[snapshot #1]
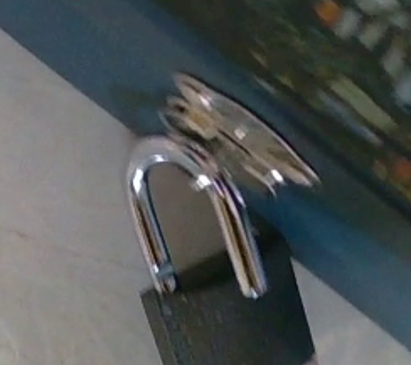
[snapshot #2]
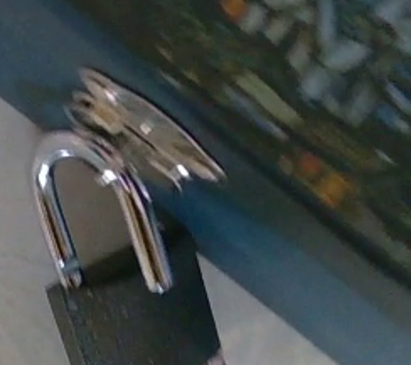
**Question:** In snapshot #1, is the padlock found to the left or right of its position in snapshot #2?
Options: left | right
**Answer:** right

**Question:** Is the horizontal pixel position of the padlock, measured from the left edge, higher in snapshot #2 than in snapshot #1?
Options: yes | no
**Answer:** no

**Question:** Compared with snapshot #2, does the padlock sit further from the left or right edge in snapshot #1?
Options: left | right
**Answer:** left

